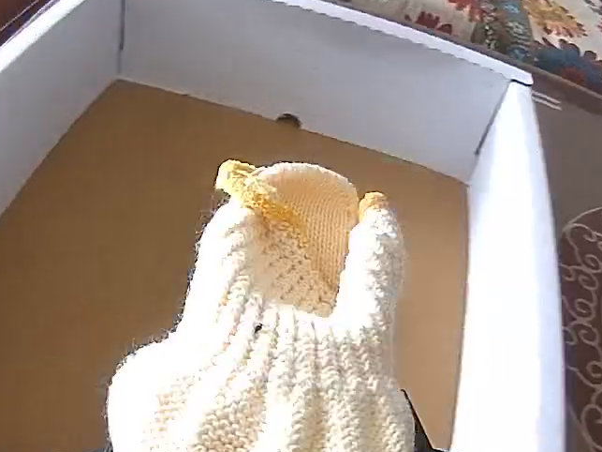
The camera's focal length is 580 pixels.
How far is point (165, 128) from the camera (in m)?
0.409
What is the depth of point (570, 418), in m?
0.313
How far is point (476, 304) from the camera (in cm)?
33.6
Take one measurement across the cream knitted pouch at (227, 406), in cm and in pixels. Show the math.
Actual size ≈ 5.2 cm
Endpoints: (106, 412), (406, 398)
Size in the image = sqrt((406 - 106)^2 + (412 - 398)^2) = 300 px
